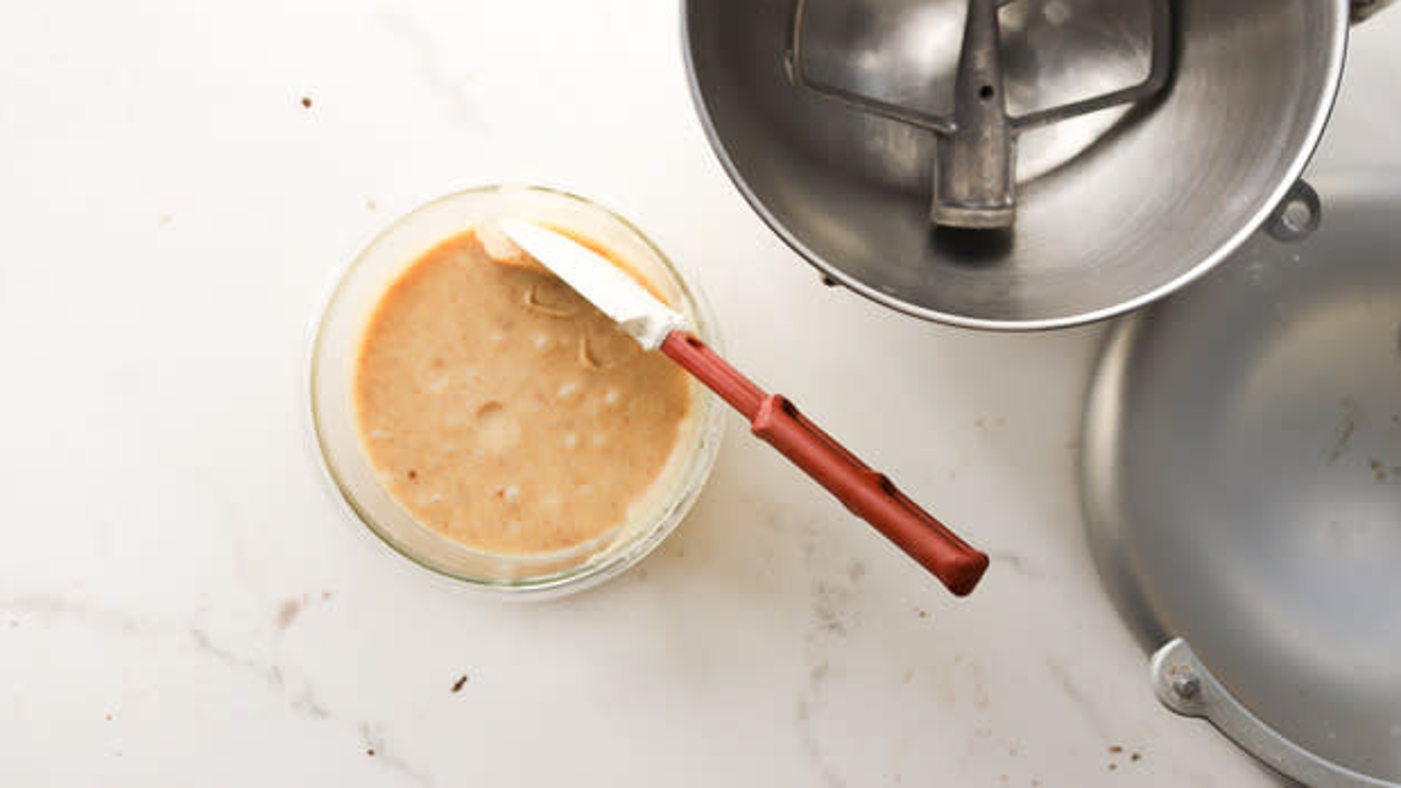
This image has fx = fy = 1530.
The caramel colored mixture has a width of 115 mm.
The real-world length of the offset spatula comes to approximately 198 mm.
